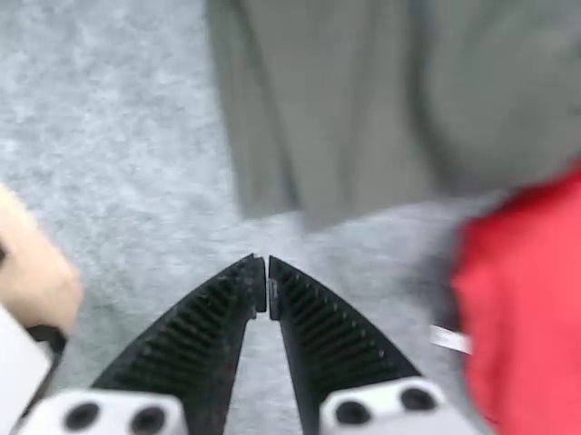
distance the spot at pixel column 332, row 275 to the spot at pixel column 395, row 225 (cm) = 3.5
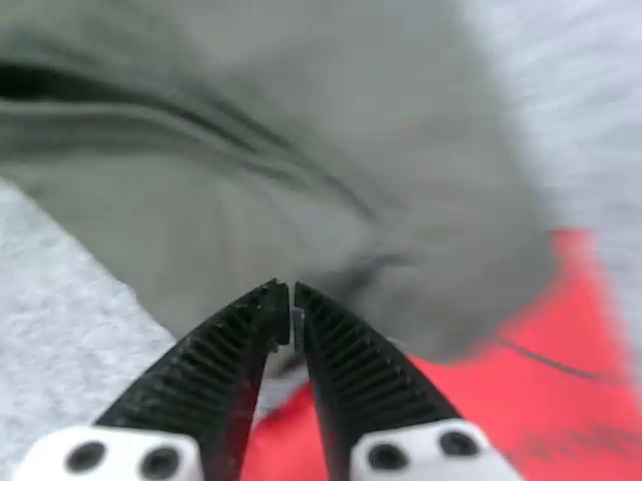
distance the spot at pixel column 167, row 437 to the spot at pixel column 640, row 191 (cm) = 16.0
